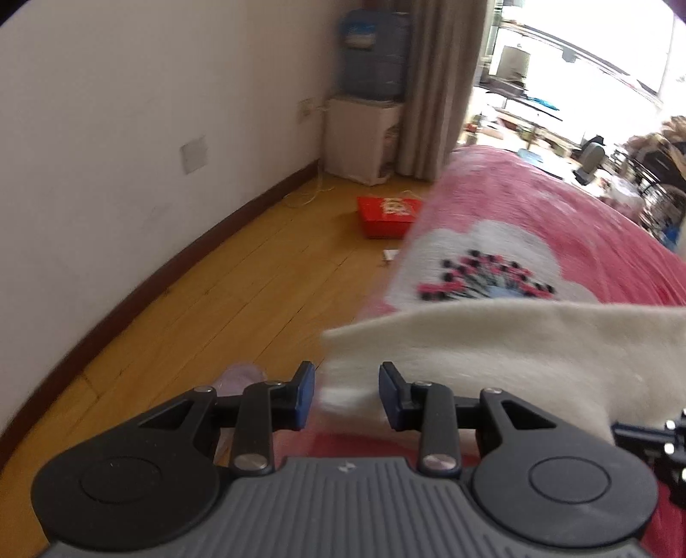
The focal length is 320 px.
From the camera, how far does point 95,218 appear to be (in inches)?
23.07

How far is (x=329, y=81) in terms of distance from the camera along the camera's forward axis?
3.671ft

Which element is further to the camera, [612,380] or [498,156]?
[498,156]

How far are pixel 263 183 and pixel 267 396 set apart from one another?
114.4 cm

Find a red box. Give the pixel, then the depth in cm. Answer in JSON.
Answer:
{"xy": [386, 215], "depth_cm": 109.4}

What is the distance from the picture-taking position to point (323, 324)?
85.2 centimetres

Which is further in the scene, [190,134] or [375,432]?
[190,134]

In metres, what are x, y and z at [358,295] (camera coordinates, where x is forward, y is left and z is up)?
(0.930, -0.036, -0.001)

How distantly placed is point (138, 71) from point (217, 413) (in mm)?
808

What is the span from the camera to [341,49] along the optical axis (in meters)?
1.040

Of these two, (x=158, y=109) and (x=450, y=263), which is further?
(x=158, y=109)

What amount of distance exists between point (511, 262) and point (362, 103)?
1.133 metres

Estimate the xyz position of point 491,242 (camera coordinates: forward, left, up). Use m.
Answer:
(0.292, -0.144, 0.051)

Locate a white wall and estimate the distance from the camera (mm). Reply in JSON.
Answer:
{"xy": [129, 129], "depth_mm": 558}

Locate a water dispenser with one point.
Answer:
(369,99)

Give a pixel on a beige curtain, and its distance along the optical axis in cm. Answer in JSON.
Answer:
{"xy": [442, 86], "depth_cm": 109.4}

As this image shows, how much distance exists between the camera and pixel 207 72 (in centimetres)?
66.0

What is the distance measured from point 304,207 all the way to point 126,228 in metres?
0.684

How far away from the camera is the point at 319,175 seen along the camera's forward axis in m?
1.385

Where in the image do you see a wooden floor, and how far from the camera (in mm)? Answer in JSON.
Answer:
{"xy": [215, 301], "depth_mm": 868}

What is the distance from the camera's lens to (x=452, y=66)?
3.358ft

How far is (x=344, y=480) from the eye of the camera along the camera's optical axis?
0.056m
